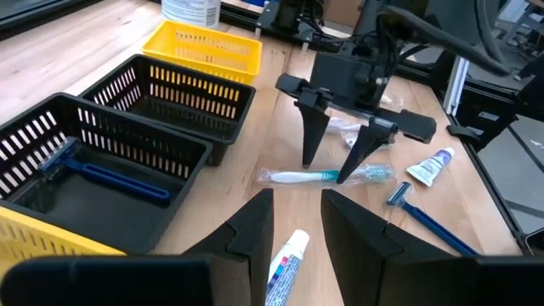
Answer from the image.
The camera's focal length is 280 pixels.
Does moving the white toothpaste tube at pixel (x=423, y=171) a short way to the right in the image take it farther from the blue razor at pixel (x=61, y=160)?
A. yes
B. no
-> A
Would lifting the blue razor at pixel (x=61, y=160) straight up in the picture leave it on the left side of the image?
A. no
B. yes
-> B
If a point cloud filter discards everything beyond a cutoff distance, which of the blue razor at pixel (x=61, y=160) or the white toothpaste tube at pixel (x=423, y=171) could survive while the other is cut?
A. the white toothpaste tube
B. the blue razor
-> B
